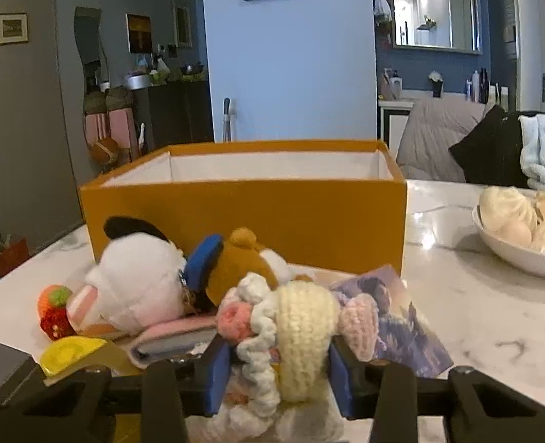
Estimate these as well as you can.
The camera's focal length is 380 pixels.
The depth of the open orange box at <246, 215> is 0.311 meters.
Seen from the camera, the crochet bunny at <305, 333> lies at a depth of 0.121 meters.
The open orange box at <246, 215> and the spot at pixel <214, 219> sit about 0.027 meters from each other.
